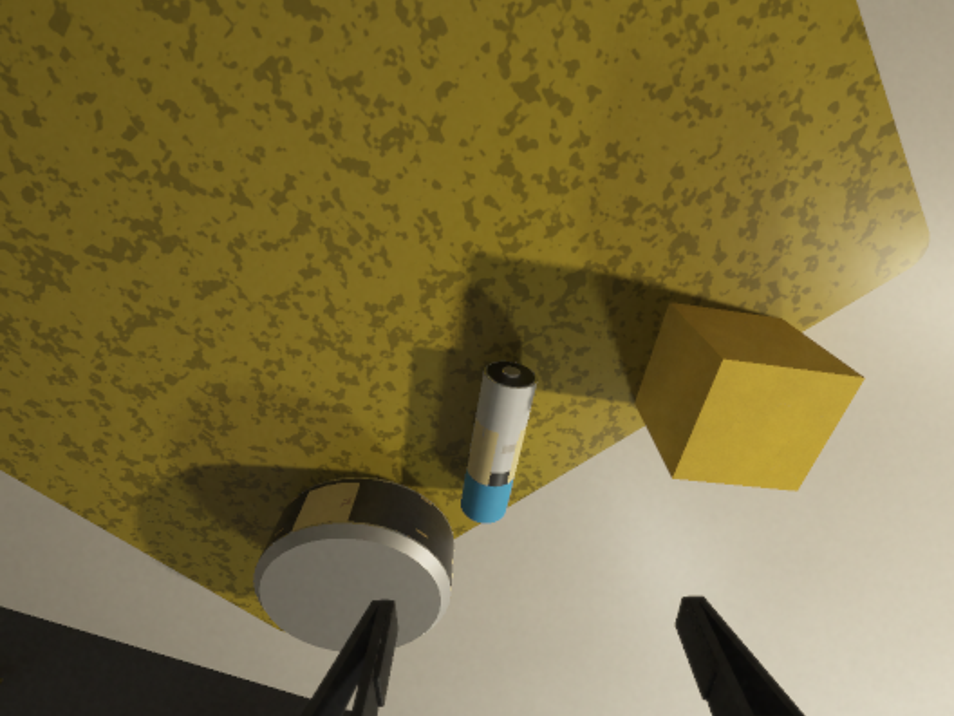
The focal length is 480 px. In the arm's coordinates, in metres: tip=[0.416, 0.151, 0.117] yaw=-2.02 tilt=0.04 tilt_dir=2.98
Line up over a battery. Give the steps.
Battery: at (497, 440)
Going straight down, the gripper lands at: (511, 358)
Offset right in the image ≈ -0.005 m
Offset up in the image ≈ -0.026 m
Image right, in the arm's axes = (cos(yaw), sin(yaw)) = (cos(-2.02), sin(-2.02)) = (-0.434, -0.901)
Image up, in the arm's axes = (-sin(yaw), cos(yaw)) = (0.901, -0.434)
Move = offset right * image right + offset up * image up = -0.005 * (-0.434, -0.901) + (-0.026) * (0.901, -0.434) = (-0.021, 0.016) m
New position = tip + move = (0.416, 0.151) + (-0.021, 0.016) = (0.395, 0.167) m
Distance to move = sqrt((-0.021)^2 + 0.016^2) = 0.026 m
Lined up before the move (within 0.02 m)? 0.026 >= 0.02, so no
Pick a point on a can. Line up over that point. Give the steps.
Can: at (356, 561)
Going straight down, the gripper lands at: (511, 358)
Offset right in the image ≈ -0.062 m
Offset up in the image ≈ -0.076 m
Image right, in the arm's axes = (cos(yaw), sin(yaw)) = (cos(-2.02), sin(-2.02)) = (-0.434, -0.901)
Image up, in the arm's axes = (-sin(yaw), cos(yaw)) = (0.901, -0.434)
Move = offset right * image right + offset up * image up = -0.062 * (-0.434, -0.901) + (-0.076) * (0.901, -0.434) = (-0.042, 0.089) m
New position = tip + move = (0.416, 0.151) + (-0.042, 0.089) = (0.374, 0.240) m
Distance to move = sqrt((-0.042)^2 + 0.089^2) = 0.098 m
Lined up before the move (within 0.02 m)? 0.098 >= 0.02, so no
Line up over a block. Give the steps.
Block: at (741, 398)
Going straight down, the gripper lands at: (511, 358)
Offset right in the image ≈ 0.070 m
Offset up in the image ≈ 0.011 m, after correcting for the viewing angle (in raw pixels, the point is below the landing spot)
Image right, in the arm's axes = (cos(yaw), sin(yaw)) = (cos(-2.02), sin(-2.02)) = (-0.434, -0.901)
Image up, in the arm's axes = (-sin(yaw), cos(yaw)) = (0.901, -0.434)
Move = offset right * image right + offset up * image up = 0.070 * (-0.434, -0.901) + 0.011 * (0.901, -0.434) = (-0.020, -0.068) m
New position = tip + move = (0.416, 0.151) + (-0.020, -0.068) = (0.396, 0.083) m
Distance to move = sqrt((-0.020)^2 + (-0.068)^2) = 0.071 m
Lined up before the move (within 0.02 m)? 0.071 >= 0.02, so no
